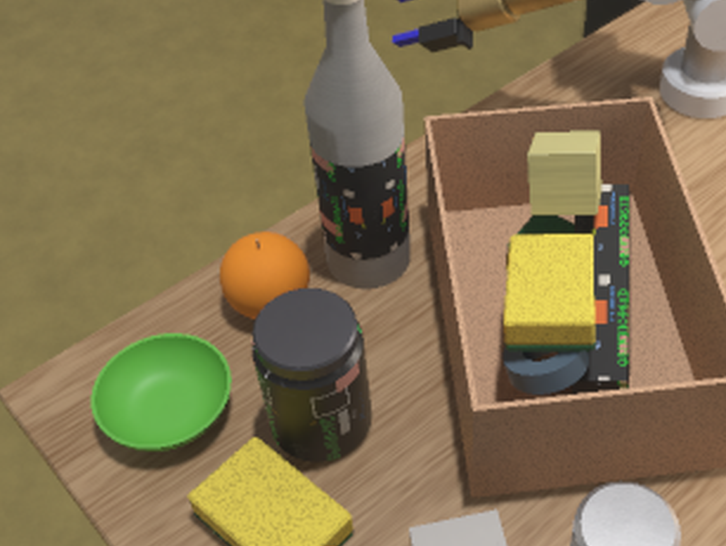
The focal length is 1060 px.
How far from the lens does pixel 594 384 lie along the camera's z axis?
2.664 ft

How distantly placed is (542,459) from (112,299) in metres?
1.319

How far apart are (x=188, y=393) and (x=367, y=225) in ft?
0.654

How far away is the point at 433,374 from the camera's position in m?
0.874

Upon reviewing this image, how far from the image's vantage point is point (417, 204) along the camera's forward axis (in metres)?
1.002

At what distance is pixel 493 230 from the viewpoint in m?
0.970

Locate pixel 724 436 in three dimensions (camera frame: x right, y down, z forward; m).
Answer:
(0.267, 0.121, 0.761)

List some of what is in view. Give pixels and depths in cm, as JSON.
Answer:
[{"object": "bowl", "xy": [161, 391], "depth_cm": 88.0}, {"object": "jar", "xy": [313, 374], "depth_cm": 74.1}]

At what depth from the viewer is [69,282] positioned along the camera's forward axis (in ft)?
6.496

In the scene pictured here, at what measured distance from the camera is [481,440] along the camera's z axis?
737mm

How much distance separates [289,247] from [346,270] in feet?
0.199

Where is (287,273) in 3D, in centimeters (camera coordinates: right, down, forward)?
(-6.2, 0.0, 88.1)

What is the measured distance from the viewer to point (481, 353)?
88.1 cm

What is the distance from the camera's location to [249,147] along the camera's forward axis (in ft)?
7.167
